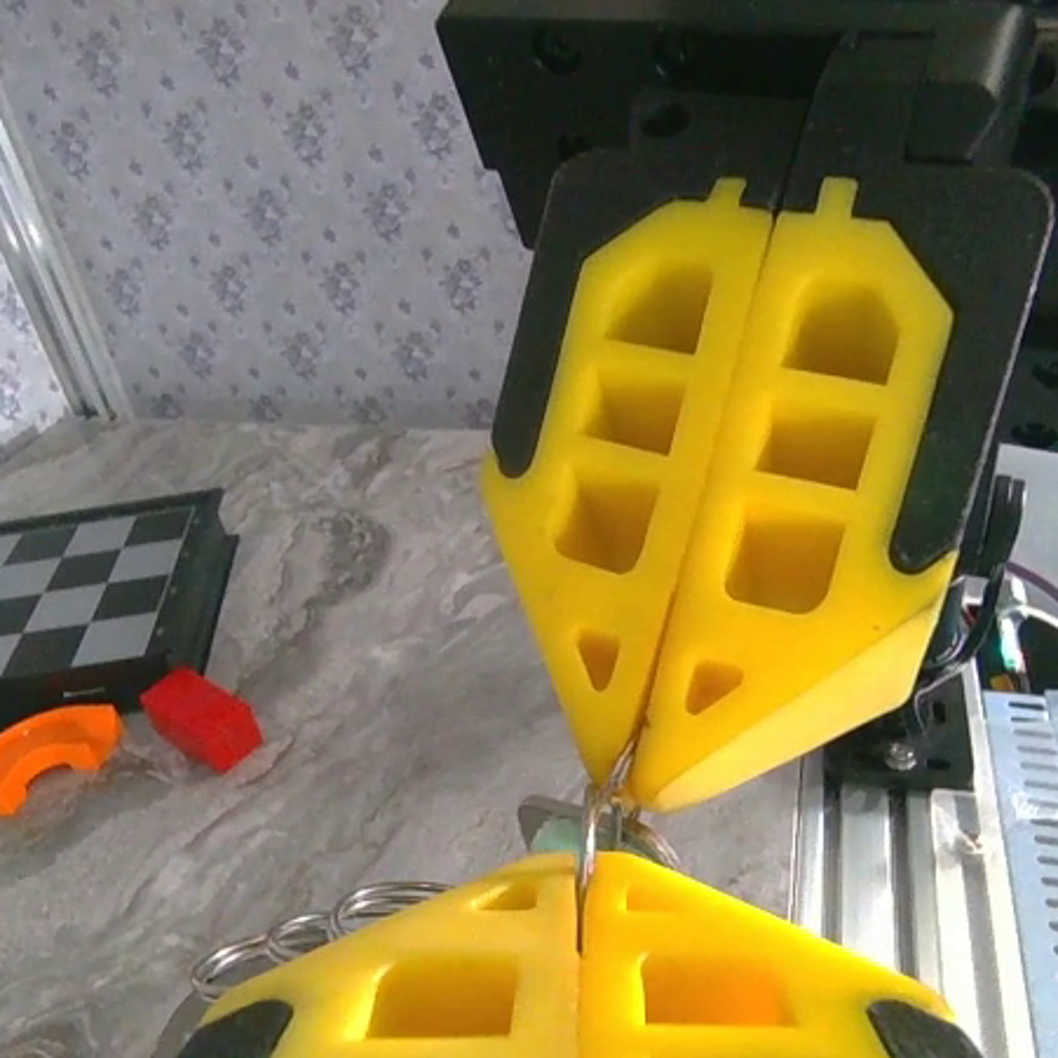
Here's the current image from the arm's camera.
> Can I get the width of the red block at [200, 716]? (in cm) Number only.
4.0
